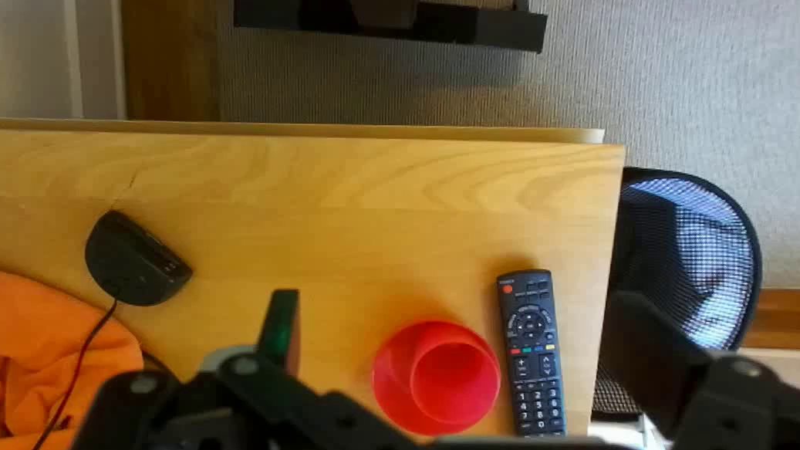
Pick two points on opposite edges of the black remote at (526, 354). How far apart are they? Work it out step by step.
True size ≈ 4.8 cm
Opposite edges: (507, 356), (558, 351)
Size in pixels = sqrt((558 - 507)^2 + (356 - 351)^2) = 51 px
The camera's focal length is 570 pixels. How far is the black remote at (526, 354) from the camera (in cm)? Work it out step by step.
Distance = focal length * true size / size in pixels = 570 * 4.8 / 51 = 53.6 cm
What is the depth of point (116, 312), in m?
0.601
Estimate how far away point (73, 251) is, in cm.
59.1
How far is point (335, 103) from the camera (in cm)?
127.2
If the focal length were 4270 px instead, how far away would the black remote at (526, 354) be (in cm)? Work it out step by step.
Distance = focal length * true size / size in pixels = 4270 * 4.8 / 51 = 401.9 cm
